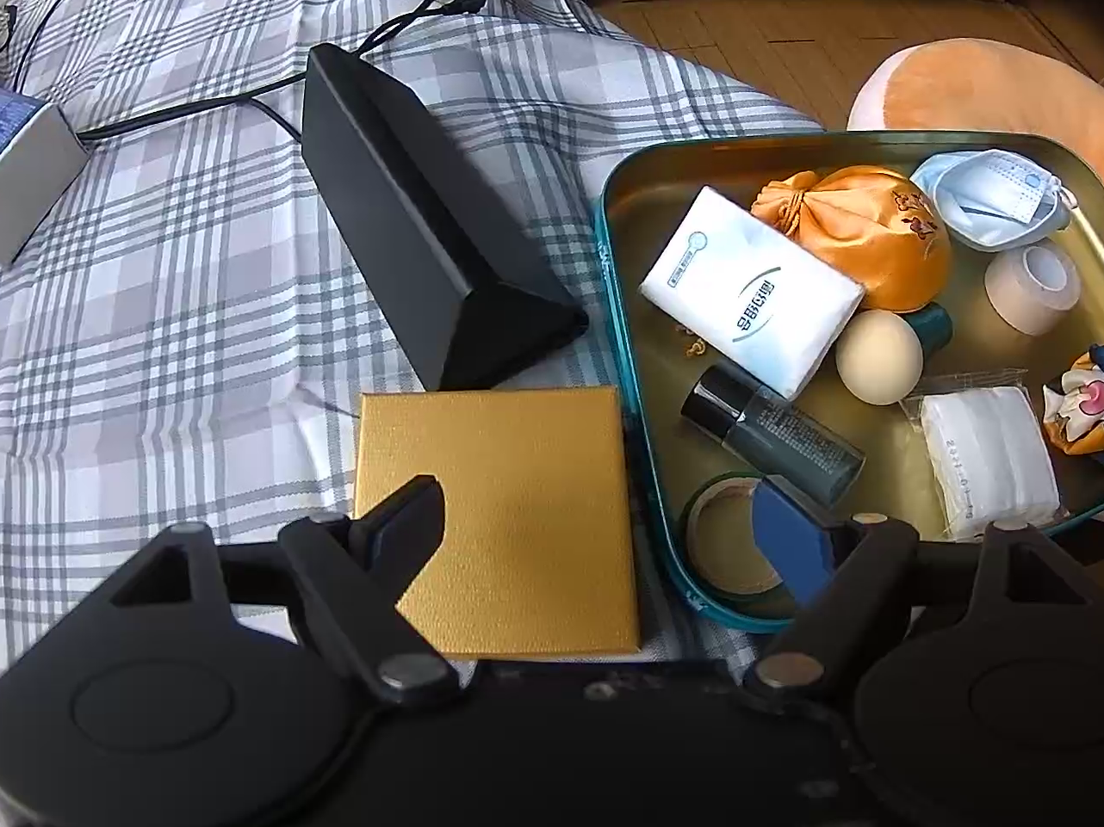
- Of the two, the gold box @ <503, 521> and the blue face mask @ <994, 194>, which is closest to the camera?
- The gold box
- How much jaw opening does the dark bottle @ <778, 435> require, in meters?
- 0.025 meters
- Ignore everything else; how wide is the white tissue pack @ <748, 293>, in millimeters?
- 49 millimeters
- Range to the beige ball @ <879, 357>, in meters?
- 0.233 meters
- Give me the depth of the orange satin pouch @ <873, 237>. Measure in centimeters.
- 24.1 centimeters
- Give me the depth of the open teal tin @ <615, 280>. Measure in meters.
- 0.240 meters
